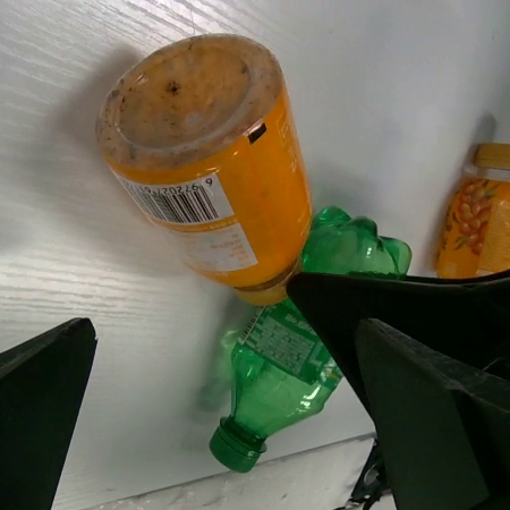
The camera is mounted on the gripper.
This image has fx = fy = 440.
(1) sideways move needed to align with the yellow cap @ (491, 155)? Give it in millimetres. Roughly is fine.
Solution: Right by 205 mm.
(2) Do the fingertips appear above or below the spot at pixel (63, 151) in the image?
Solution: Below.
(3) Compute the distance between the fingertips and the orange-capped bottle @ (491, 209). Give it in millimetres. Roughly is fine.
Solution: 284 mm.
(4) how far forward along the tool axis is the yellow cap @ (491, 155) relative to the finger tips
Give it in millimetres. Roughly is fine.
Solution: 212 mm.
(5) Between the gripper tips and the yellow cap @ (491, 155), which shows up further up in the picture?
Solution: The yellow cap @ (491, 155).
